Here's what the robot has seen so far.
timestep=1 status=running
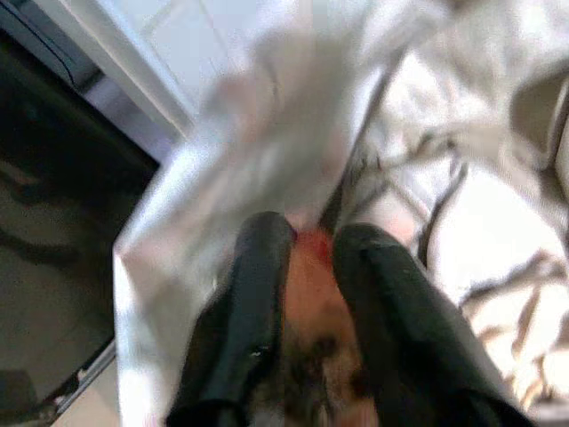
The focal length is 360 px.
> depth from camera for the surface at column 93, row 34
approximately 25.2 centimetres
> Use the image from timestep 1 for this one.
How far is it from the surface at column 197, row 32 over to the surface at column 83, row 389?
approximately 74.9 centimetres
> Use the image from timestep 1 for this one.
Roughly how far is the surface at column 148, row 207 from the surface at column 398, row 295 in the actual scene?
approximately 8.8 centimetres
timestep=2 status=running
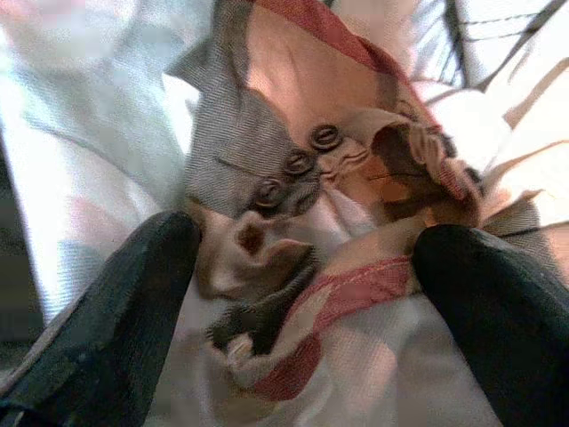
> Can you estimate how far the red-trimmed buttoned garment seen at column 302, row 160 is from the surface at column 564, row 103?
approximately 9.0 centimetres
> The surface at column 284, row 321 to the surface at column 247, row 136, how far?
approximately 5.5 centimetres
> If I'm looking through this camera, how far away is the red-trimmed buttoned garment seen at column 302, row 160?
approximately 11.0 centimetres
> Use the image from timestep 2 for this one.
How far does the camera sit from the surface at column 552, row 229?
approximately 10.3 centimetres
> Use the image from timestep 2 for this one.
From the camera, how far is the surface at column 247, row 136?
approximately 10.9 centimetres
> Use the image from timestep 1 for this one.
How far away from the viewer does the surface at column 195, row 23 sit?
approximately 28.9 centimetres
